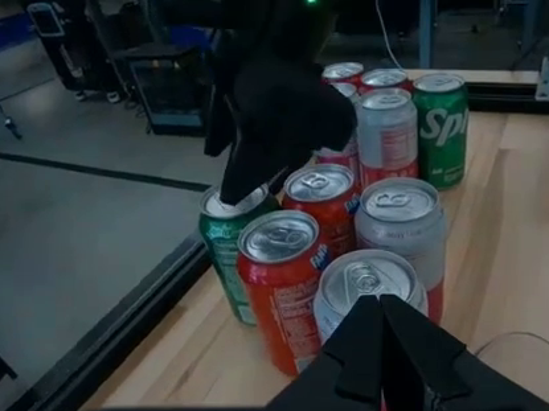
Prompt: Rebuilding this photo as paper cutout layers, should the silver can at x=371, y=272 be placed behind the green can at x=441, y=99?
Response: No

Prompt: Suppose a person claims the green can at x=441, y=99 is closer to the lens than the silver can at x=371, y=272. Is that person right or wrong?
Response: Wrong

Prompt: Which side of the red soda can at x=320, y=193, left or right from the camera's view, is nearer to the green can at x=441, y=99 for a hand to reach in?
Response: Right

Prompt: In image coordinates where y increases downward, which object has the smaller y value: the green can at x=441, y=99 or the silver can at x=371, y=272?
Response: The green can

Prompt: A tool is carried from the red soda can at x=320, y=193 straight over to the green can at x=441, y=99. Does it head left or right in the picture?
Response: Right

